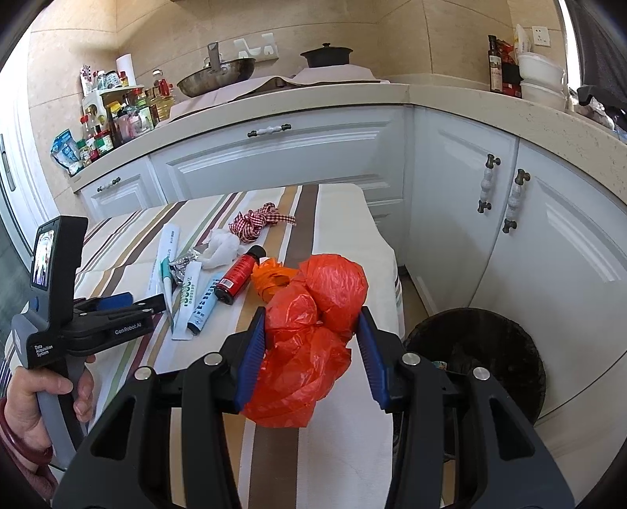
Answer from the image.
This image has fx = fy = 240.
Query: If you measured straight from the spot at column 141, row 266 to the spot at column 396, row 395 with a ruler, what would you get? Tell me briefly.
Result: Roughly 365 mm in a straight line.
Query: If you measured straight from the spot at column 375, row 186 to the spot at column 399, row 291 with a ruler, what would you get? Tell me briefly.
Result: Roughly 515 mm in a straight line.
Query: If you measured straight from the spot at column 223, row 243 to the spot at column 358, row 310 with a ruler, what would you get? Tell me briefly.
Result: Roughly 190 mm in a straight line.
Query: Is the spot at column 396, row 395 nearer the camera than the spot at column 223, row 243 is? True or false?
Result: true
Query: Report the depth value at the spot at column 175, row 362. Answer in a sentence.
Result: It's 173 mm away.
